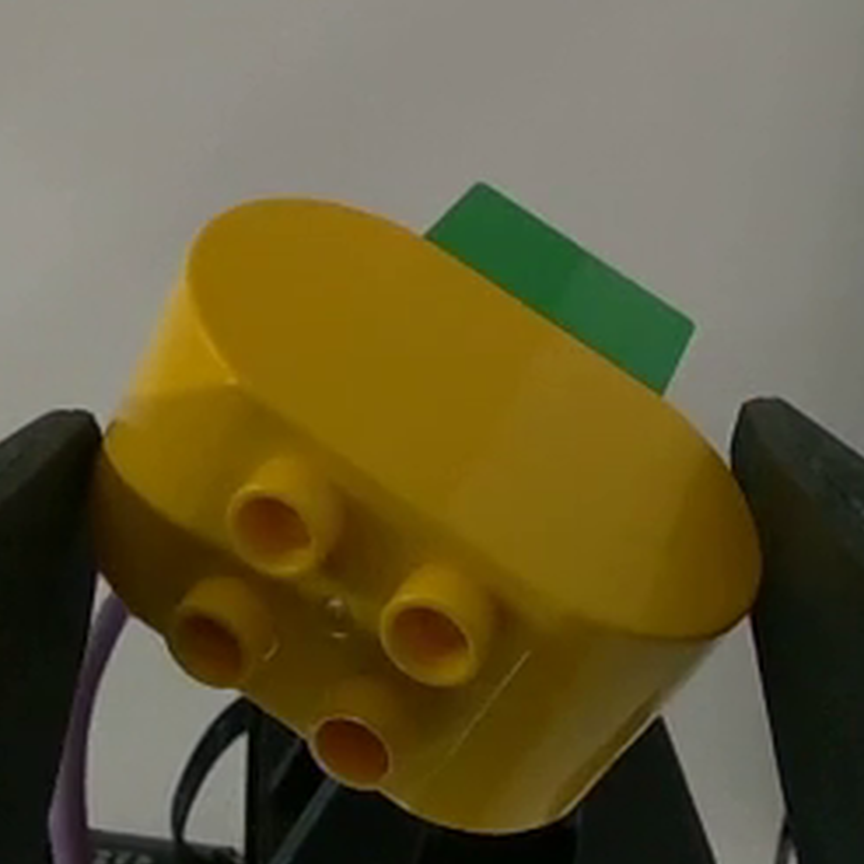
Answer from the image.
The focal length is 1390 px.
A curtain drawn across the picture starting from the left side would cover which first, the green brick at (655, 344) or the small yellow lego at (407, 505)?
the small yellow lego
After turning this image a quarter turn counterclockwise, is the green brick at (655, 344) below or above the small yellow lego at (407, 505)?
above
With y measured upward from the image's bottom edge, which of the green brick at (655, 344) or the small yellow lego at (407, 505) comes first when sorting by y descending?
the green brick
